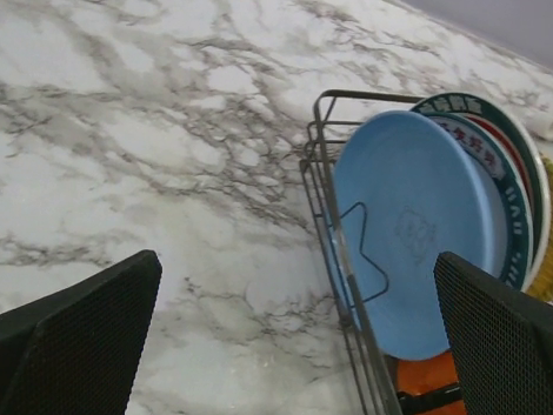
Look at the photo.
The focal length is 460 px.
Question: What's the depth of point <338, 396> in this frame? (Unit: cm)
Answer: 40.9

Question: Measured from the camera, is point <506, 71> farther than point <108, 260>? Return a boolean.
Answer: True

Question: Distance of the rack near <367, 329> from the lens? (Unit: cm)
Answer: 34.7

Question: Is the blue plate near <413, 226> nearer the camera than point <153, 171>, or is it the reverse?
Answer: blue plate near <413, 226>

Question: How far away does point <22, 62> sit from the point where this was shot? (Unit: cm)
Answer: 43.7

